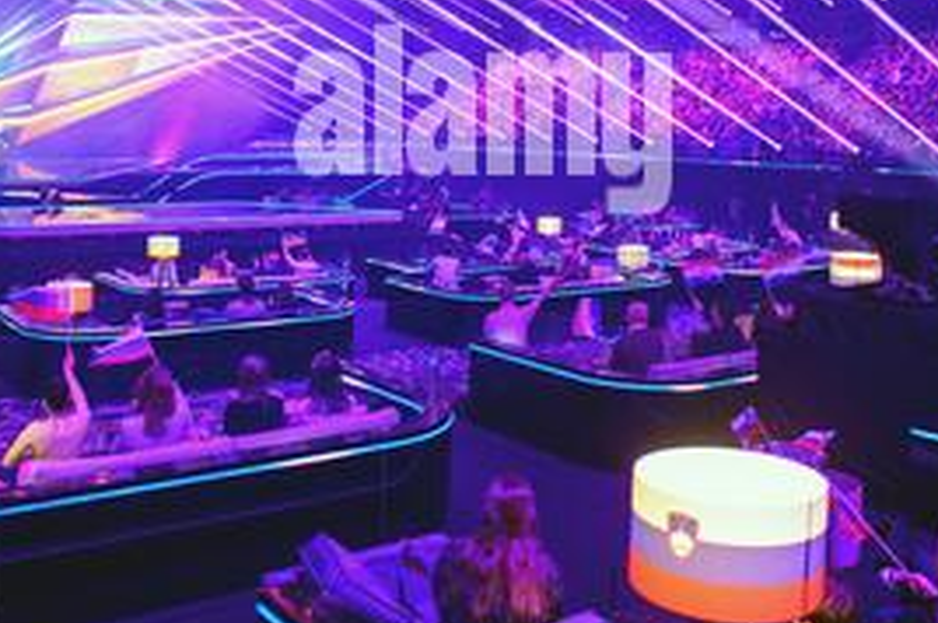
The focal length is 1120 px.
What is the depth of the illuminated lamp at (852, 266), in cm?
723.8
